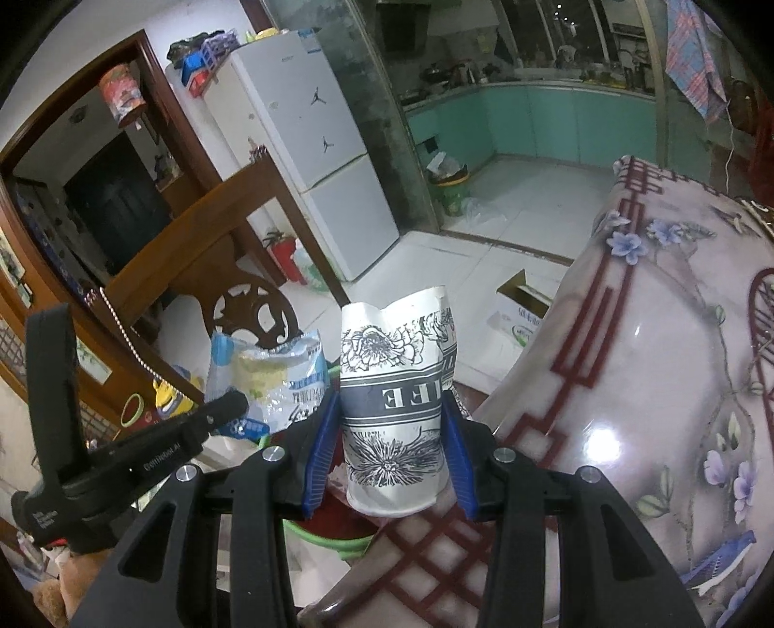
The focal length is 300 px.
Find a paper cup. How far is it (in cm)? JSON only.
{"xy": [394, 411], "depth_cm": 10.1}
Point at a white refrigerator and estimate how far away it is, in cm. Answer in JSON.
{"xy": [310, 160], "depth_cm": 123.0}
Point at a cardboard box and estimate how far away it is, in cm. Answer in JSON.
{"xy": [520, 309], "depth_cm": 96.3}
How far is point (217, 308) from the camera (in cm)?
47.8
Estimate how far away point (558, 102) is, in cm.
154.4
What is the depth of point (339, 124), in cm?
125.1
